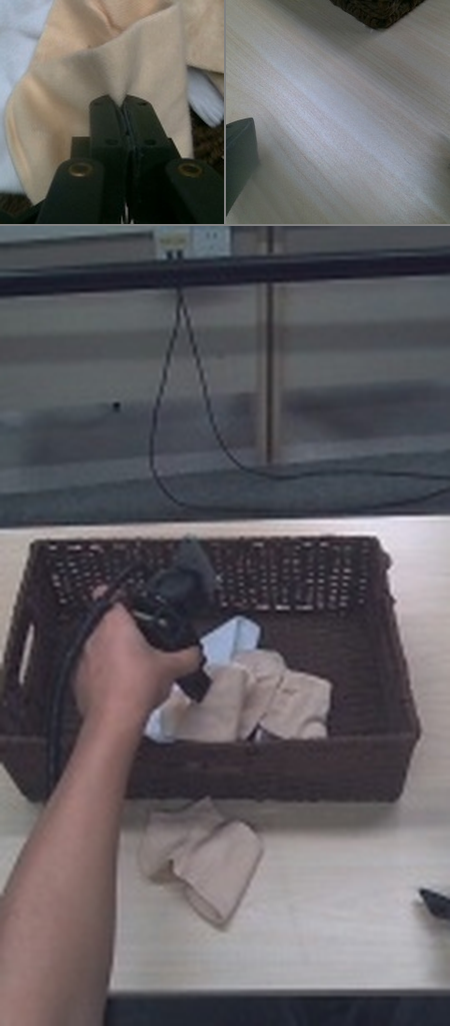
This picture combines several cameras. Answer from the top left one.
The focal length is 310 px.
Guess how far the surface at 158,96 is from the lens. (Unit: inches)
5 in.
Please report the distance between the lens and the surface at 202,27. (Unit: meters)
0.17 m.
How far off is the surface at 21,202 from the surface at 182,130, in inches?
4 in.
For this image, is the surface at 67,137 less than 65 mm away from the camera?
No.
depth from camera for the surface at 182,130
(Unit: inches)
6 in.
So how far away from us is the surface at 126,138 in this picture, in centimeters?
9 cm.
